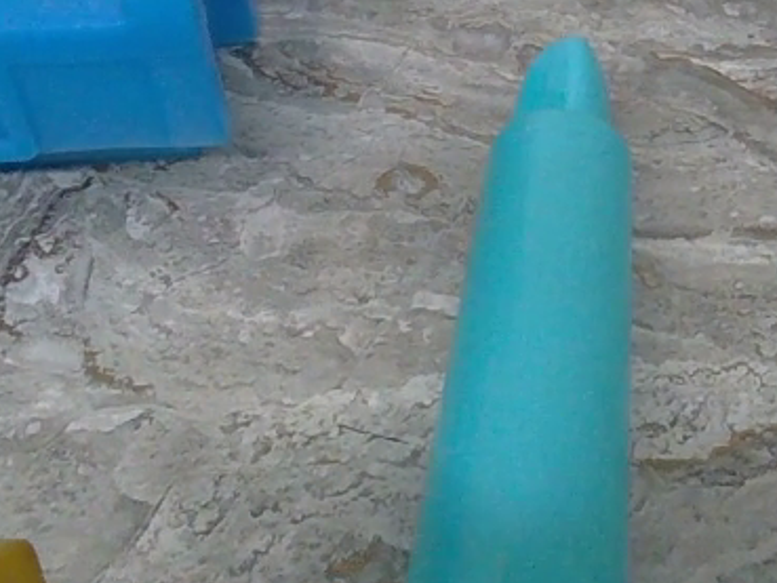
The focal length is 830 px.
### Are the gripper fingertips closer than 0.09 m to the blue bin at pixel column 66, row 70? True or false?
false

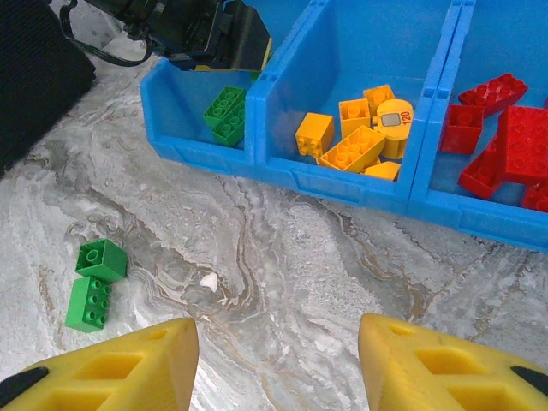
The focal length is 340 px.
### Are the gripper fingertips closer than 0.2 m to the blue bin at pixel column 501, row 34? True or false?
false

